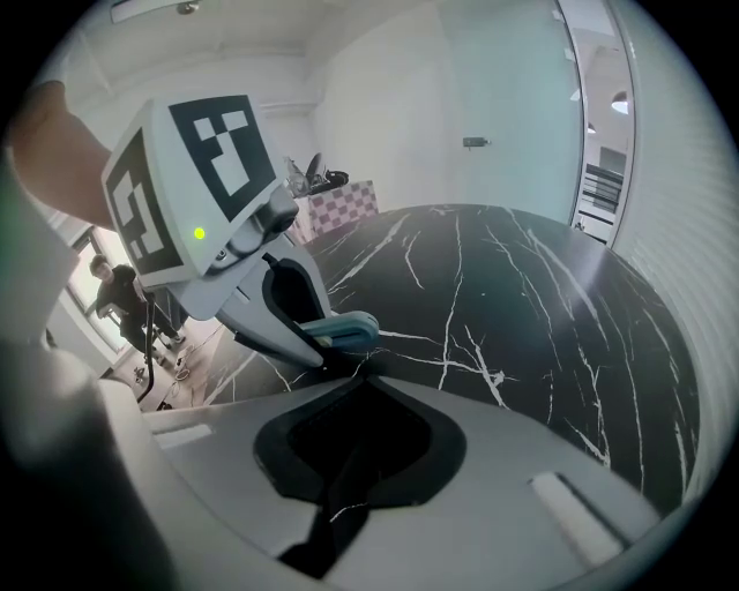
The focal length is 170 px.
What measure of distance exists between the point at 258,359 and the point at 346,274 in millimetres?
185

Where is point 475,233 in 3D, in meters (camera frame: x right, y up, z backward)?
(0.225, 0.125, -0.328)

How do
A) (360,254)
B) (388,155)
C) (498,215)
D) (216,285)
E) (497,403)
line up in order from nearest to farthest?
(216,285), (497,403), (360,254), (498,215), (388,155)

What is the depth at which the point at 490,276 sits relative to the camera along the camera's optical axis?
8.45 inches

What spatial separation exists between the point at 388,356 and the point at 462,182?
175.9 centimetres

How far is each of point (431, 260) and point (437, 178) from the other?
5.486 ft

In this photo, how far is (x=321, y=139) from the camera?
83.96 inches

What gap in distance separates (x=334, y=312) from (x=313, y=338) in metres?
0.080

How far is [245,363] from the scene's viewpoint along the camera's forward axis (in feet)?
0.586

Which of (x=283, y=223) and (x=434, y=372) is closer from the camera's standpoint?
(x=283, y=223)

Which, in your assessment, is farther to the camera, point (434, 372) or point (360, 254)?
point (360, 254)

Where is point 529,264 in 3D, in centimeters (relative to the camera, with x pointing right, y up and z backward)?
(25.2, 4.3, -21.5)

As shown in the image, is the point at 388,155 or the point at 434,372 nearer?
the point at 434,372

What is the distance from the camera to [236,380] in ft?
0.522

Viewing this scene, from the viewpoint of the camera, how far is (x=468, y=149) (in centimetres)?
109.6

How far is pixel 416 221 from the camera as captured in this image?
0.449 metres

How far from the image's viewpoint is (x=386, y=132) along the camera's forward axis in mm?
1479

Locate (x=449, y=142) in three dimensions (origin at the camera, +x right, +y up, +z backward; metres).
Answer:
(0.702, 1.316, -1.163)

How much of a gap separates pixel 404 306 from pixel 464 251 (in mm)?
172

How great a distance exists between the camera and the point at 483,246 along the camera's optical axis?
28.1 centimetres

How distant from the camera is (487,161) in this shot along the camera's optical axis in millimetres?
1049

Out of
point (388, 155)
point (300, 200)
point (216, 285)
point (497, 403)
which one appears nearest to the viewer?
point (216, 285)

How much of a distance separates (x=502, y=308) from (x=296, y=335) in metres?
0.212
